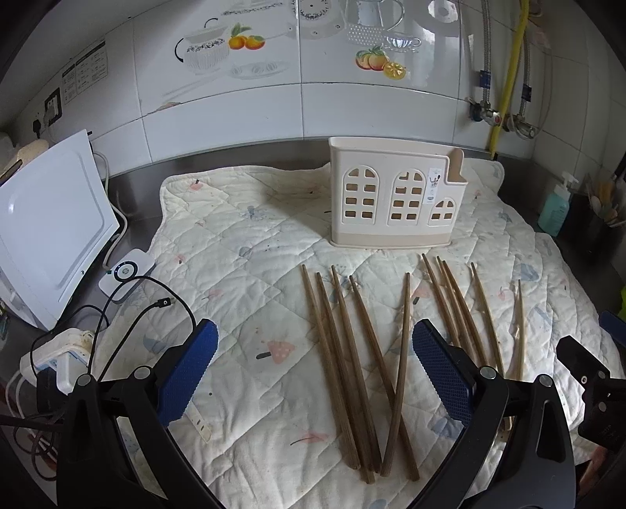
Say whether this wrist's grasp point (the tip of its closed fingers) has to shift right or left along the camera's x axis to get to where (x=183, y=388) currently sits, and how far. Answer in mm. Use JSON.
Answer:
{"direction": "left", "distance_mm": 49}

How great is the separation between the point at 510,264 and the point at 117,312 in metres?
0.590

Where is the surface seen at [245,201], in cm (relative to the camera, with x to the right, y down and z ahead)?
(-13.3, -9.7, 43.9)

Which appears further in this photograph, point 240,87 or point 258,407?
point 240,87

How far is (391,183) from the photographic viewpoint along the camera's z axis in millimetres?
274

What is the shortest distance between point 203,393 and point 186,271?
0.181m

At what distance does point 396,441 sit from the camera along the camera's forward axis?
14.5cm

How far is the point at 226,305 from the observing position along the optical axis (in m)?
0.262

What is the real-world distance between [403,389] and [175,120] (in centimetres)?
54.8

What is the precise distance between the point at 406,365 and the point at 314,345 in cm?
9.2

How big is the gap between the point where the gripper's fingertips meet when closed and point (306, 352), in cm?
10.7

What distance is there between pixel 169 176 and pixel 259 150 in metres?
0.200

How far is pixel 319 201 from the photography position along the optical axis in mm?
441

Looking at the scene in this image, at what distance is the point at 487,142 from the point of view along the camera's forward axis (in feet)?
1.409

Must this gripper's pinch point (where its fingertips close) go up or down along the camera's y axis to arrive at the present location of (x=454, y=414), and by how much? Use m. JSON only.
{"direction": "down", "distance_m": 0.024}

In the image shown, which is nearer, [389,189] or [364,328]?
[364,328]

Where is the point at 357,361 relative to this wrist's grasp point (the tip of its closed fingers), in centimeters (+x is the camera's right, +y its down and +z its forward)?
(3.9, 6.6, 7.6)

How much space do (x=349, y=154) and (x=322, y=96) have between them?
209 millimetres

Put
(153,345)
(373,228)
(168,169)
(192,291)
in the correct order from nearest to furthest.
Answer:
(153,345), (192,291), (373,228), (168,169)

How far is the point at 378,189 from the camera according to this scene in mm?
281

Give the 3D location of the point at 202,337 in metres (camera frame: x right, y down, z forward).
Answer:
(-0.050, 0.037, 0.093)

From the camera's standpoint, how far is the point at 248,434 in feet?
0.504

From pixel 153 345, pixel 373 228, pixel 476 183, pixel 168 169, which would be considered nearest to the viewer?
pixel 153 345

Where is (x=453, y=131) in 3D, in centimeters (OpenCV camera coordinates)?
(30.3, -26.7, 41.9)

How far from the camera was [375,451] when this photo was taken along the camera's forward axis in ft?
0.461

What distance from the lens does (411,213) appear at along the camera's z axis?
0.299 metres
